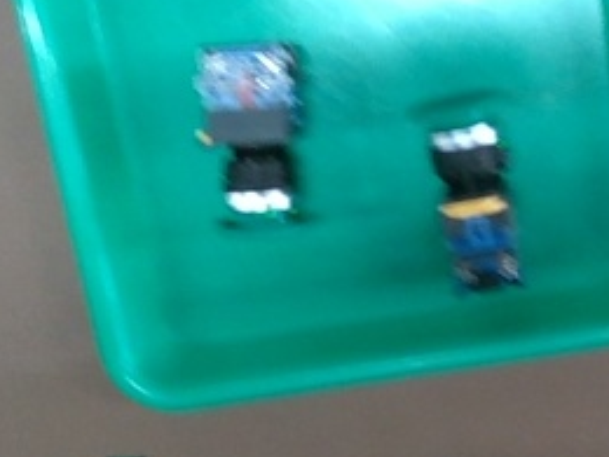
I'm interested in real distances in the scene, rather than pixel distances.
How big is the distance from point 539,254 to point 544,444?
8.9 cm

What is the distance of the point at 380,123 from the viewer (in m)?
0.385

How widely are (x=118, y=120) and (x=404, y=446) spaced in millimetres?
191

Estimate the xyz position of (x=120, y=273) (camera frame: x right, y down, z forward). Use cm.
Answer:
(-7.5, 1.8, 40.8)

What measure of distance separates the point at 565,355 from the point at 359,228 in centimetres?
10.7

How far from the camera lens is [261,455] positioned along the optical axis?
434 mm

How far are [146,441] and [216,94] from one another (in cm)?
17.1

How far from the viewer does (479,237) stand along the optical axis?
354mm

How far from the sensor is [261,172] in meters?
0.374

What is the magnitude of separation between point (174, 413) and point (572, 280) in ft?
0.625

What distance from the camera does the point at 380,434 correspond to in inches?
16.55

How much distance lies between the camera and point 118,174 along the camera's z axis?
1.335 feet

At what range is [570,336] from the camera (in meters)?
0.368

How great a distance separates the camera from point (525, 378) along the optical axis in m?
0.400

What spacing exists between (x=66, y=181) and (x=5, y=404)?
0.397 ft

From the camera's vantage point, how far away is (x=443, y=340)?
385mm

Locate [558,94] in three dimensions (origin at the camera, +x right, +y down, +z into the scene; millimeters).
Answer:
(106, -56, 366)

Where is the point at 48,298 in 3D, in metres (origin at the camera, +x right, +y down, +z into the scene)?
(-0.111, 0.030, 0.435)
